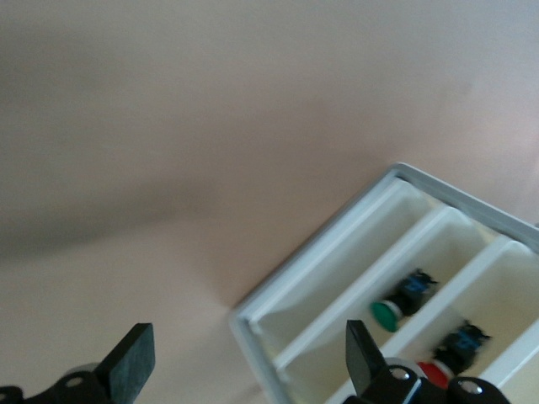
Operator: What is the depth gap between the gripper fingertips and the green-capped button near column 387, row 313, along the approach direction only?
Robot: 18.6 cm more.
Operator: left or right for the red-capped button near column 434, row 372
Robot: Right, I think.
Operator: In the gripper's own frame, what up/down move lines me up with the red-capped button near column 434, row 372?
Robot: The gripper's vertical error to the red-capped button near column 434, row 372, expressed in its own frame, is 12.7 cm down.
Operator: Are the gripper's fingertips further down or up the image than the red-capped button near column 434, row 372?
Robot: In the image, the gripper's fingertips appear further up.
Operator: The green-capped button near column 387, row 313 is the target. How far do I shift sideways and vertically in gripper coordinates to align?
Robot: Go 13.7 cm to the right and 7.3 cm down.
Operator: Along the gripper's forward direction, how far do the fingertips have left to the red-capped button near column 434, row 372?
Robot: 16.3 cm ahead.
